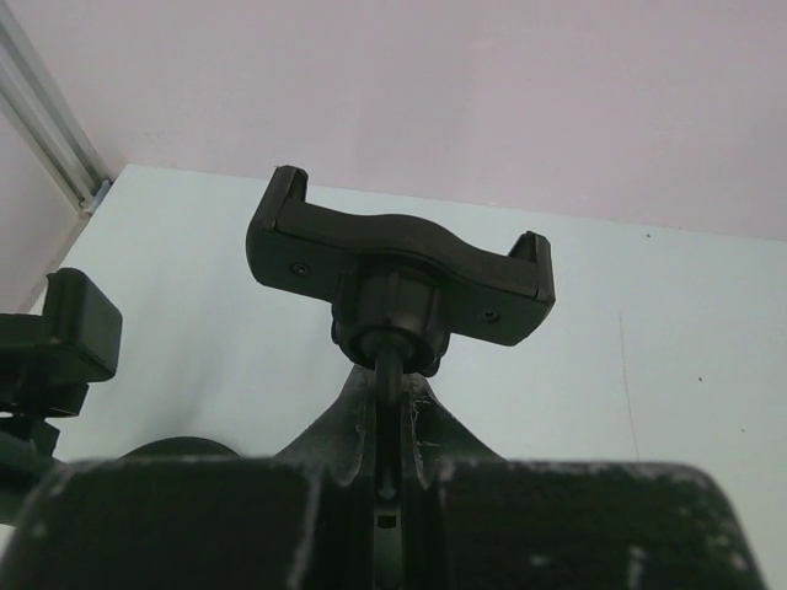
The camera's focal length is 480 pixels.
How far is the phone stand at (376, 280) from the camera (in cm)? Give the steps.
Actual span ≈ 7.9 cm
Opposite edges: (246, 244), (539, 325)
Span in the image = sqrt((539 - 246)^2 + (325 - 244)^2) = 304 px
Distance = focal length * actual span / span in the image = 480 * 7.9 / 304 = 12.5 cm
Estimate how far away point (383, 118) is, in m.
0.355
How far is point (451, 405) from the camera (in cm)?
31.0
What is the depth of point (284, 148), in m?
0.389
